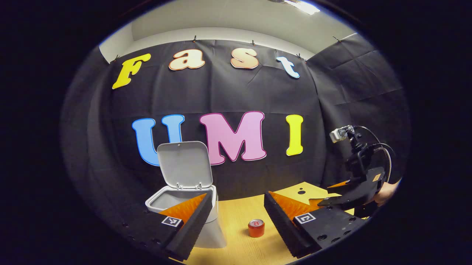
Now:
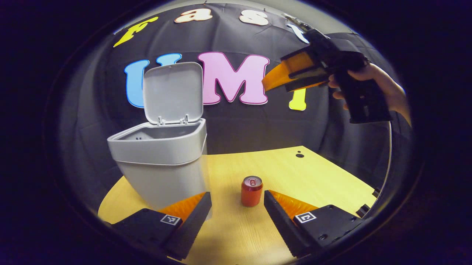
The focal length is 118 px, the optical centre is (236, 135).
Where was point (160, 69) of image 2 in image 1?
[170, 145]
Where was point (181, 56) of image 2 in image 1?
[184, 118]
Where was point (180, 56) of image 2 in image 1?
[182, 118]
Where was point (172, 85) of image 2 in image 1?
[183, 159]
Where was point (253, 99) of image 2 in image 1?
[253, 156]
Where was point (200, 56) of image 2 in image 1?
[201, 119]
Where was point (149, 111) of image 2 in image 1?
[168, 178]
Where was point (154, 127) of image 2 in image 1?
[174, 190]
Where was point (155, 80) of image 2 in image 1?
[168, 154]
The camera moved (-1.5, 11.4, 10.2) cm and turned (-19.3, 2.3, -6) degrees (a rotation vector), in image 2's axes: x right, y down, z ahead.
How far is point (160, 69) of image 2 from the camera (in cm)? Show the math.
Match in image 1: (170, 145)
Lens distortion: too large to triangulate
Depth by eye ~ 23.5 cm
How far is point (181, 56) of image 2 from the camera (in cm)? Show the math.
Match in image 1: (184, 118)
Lens distortion: too large to triangulate
Depth by eye ~ 39.1 cm
